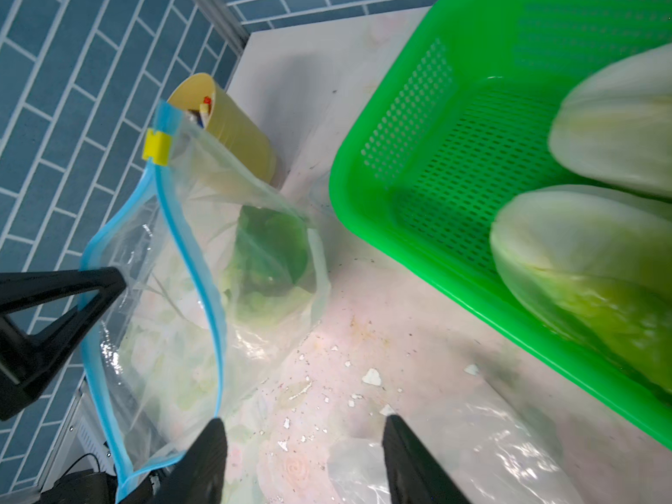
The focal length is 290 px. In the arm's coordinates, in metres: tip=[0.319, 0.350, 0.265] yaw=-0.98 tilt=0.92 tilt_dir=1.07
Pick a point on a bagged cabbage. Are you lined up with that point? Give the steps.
Bagged cabbage: pixel (629, 134)
Spot straight below the gripper: (425, 388)
Error right in the picture ~ 0.167 m
Error up in the picture ~ 0.167 m
Picture right, in the arm's axes = (cos(yaw), sin(yaw)) = (cos(-0.98), sin(-0.98)) = (0.557, -0.830)
Picture up, in the arm's axes = (-sin(yaw), cos(yaw)) = (0.830, 0.557)
Move = error right * picture right + error up * picture up = 0.167 * (0.557, -0.830) + 0.167 * (0.830, 0.557) = (0.232, -0.046) m
New position = tip + move = (0.319, 0.350) + (0.232, -0.046) = (0.551, 0.304) m
Length of the move = sqrt(0.232**2 + (-0.046)**2) = 0.237 m
Lined up (within 0.02 m)? 0.237 >= 0.02, so no
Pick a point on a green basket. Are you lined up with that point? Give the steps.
Green basket: pixel (444, 147)
Spot straight below the gripper: (425, 388)
Error right in the picture ~ 0.054 m
Error up in the picture ~ 0.249 m
Picture right, in the arm's axes = (cos(yaw), sin(yaw)) = (cos(-0.98), sin(-0.98)) = (0.557, -0.830)
Picture up, in the arm's axes = (-sin(yaw), cos(yaw)) = (0.830, 0.557)
Move = error right * picture right + error up * picture up = 0.054 * (0.557, -0.830) + 0.249 * (0.830, 0.557) = (0.237, 0.094) m
New position = tip + move = (0.319, 0.350) + (0.237, 0.094) = (0.556, 0.444) m
Length of the move = sqrt(0.237**2 + 0.094**2) = 0.255 m
Lined up (within 0.02 m)? 0.255 >= 0.02, so no
